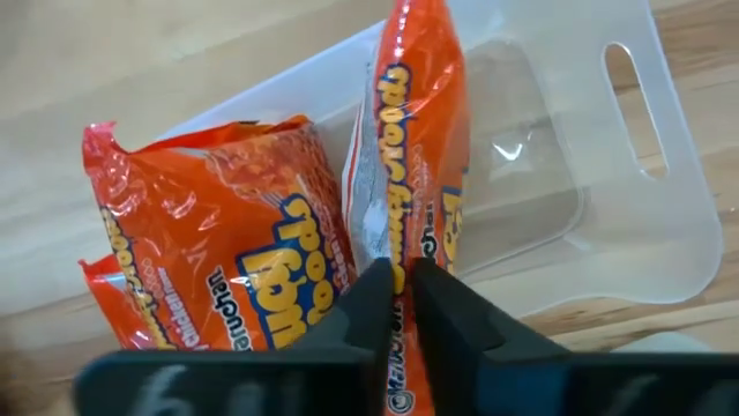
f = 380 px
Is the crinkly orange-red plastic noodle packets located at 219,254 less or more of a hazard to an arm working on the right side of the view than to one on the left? less
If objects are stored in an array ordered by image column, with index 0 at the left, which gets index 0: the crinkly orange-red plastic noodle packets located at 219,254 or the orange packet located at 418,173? the crinkly orange-red plastic noodle packets
